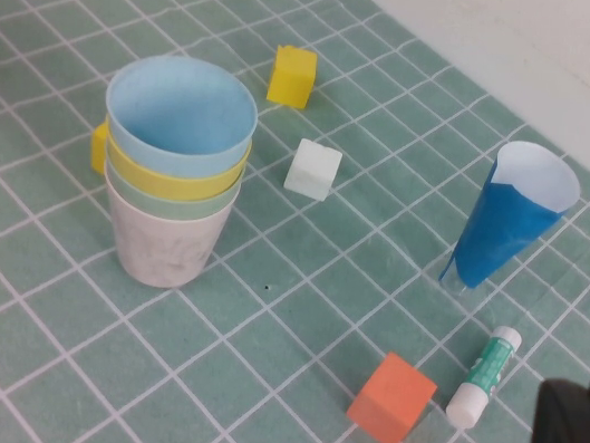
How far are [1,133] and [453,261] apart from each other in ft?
1.094

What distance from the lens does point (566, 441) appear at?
3.56 inches

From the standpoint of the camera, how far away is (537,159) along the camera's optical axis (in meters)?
0.424

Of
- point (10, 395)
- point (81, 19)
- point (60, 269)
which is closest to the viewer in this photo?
point (10, 395)

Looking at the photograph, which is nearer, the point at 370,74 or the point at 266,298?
the point at 266,298

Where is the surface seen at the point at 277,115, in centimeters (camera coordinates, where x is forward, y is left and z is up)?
(57.4, 1.5, 9.0)

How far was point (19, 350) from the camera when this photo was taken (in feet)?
1.282

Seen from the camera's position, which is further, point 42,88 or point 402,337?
point 42,88

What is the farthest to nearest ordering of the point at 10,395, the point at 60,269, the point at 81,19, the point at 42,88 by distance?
the point at 81,19 > the point at 42,88 > the point at 60,269 > the point at 10,395

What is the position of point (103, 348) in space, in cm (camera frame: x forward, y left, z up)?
(40.3, 11.4, -7.6)

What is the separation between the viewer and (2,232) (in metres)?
0.438

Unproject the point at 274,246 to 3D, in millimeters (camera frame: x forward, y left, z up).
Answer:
(483, 14, -18)

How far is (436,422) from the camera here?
1.394 ft

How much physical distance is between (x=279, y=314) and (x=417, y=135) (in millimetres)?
241

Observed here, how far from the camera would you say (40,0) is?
58.9 centimetres

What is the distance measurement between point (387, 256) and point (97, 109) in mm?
249

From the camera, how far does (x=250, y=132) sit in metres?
0.354

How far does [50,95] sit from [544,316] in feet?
1.348

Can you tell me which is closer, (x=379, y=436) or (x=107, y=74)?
(x=379, y=436)

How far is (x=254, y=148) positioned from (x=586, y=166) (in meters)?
0.322

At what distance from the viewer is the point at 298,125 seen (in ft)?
1.880

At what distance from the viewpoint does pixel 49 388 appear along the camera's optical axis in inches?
15.00

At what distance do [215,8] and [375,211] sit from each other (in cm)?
26.3
